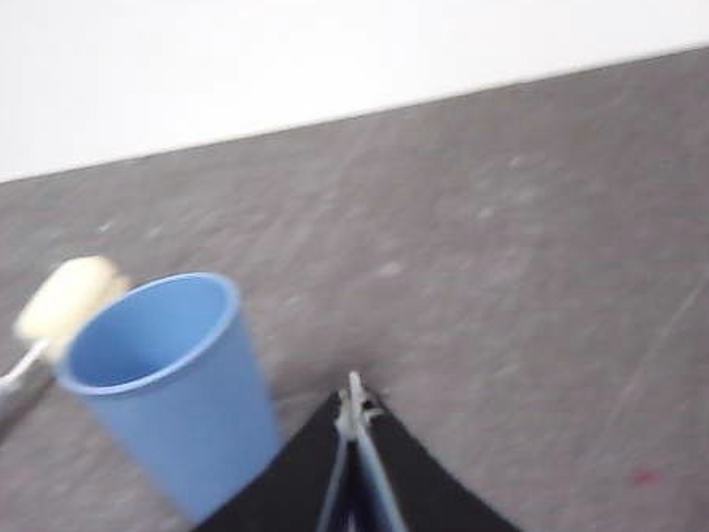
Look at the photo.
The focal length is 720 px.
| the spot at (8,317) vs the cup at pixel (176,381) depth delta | 335mm |
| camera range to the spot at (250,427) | 322mm |
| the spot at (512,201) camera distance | 529mm |
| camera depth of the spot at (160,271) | 609mm |
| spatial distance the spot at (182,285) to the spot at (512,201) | 274mm |
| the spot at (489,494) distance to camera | 320mm |
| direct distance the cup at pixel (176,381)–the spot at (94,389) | 33mm |
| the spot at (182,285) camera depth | 351mm |
